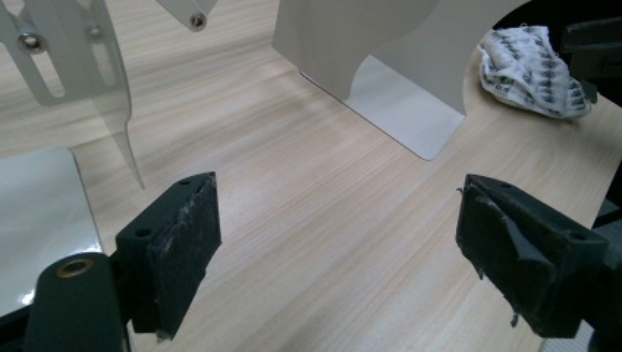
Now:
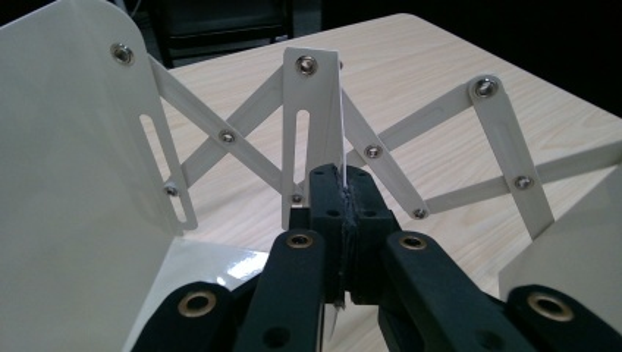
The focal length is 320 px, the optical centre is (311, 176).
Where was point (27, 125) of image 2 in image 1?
out of view
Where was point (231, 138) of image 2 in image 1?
out of view
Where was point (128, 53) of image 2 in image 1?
out of view
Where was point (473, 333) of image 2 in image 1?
on the gripper
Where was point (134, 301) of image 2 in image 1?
out of view
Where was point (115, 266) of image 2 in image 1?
out of view
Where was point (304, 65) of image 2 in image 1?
out of view
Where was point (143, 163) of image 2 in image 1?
out of view
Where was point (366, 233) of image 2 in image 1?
on the gripper
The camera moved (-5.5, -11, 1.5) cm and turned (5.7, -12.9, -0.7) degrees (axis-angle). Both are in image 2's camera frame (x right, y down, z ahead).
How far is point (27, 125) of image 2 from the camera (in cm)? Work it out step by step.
In image 1: out of view, so can't triangulate
Depth by eye ≈ 11.0 cm
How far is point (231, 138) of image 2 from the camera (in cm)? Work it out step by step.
In image 1: out of view, so can't triangulate
Depth by eye ≈ 16.9 cm
